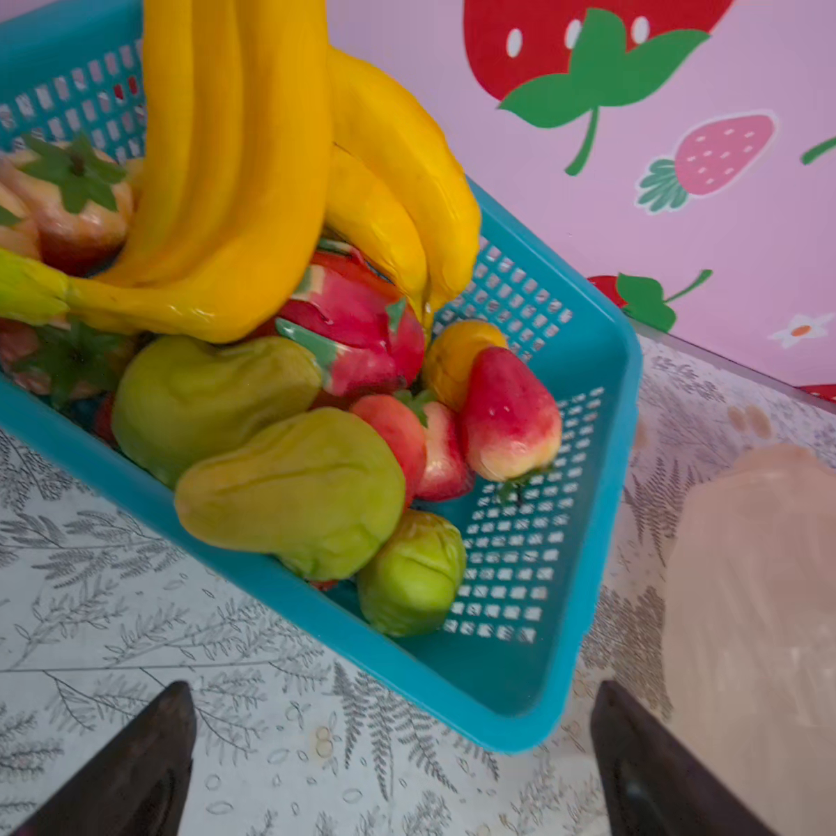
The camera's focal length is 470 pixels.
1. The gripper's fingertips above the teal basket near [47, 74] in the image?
No.
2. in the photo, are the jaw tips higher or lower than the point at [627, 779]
Higher.
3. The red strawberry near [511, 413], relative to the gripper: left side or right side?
Right.
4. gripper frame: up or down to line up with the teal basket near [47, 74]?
Up.
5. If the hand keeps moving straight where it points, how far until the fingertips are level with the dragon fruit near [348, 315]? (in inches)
7.0 in.
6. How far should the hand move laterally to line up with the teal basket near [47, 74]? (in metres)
0.160 m to the left.
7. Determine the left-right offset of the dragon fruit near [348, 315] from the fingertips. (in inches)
0.8 in to the left.
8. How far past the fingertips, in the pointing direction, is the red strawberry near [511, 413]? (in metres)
0.178 m.
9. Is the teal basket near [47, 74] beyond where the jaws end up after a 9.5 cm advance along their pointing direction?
Yes.
